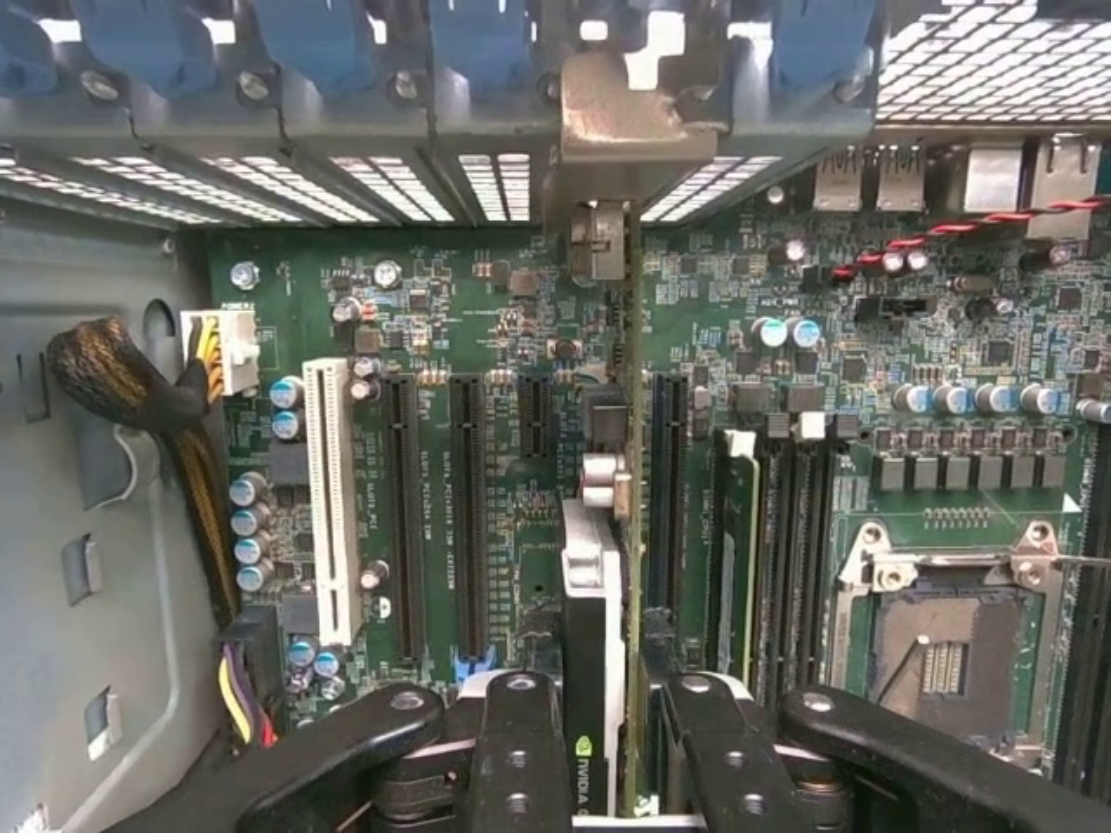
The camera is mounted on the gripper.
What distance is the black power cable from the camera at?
0.137m.
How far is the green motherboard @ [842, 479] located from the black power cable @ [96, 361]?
0.204m.
